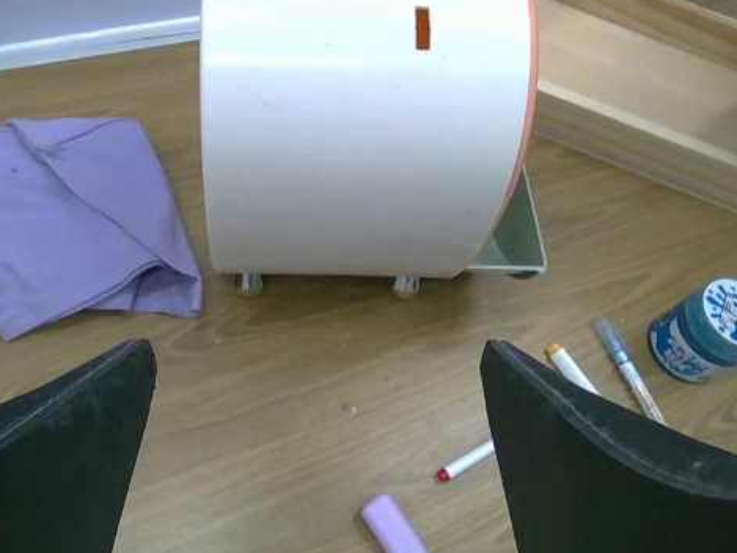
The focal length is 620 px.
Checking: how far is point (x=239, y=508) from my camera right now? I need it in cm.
Relative to the camera, point (x=239, y=508) sits at a depth of 40.6 centimeters.

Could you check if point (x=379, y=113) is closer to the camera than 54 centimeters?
Yes

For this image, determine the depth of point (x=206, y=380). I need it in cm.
From the lens, point (x=206, y=380) is about 44.3 centimeters away.

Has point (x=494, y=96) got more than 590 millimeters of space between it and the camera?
No

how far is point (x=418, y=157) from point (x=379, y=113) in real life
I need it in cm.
A straight line from point (x=379, y=113) to point (x=418, y=157) would be 3.2 centimeters long.

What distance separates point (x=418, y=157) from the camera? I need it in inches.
From where the picture was taken, point (x=418, y=157) is about 12.7 inches away.

